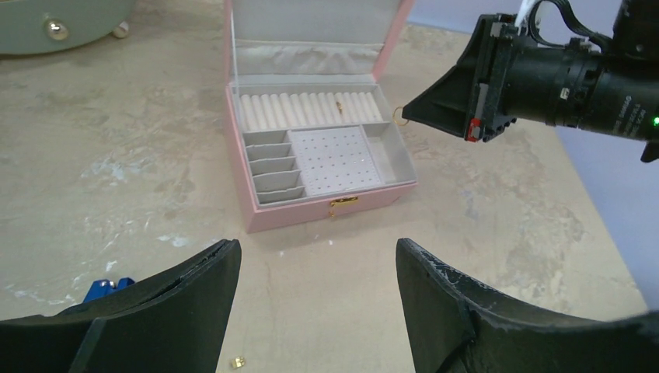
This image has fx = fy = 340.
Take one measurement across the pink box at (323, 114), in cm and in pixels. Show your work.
Real size ≈ 23.2 cm
Opposite edges: (227, 116), (391, 114)
Apparent size = sqrt((391 - 227)^2 + (116 - 114)^2) = 164 px
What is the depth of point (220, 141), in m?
0.469
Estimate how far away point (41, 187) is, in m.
0.369
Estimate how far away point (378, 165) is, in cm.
49.4
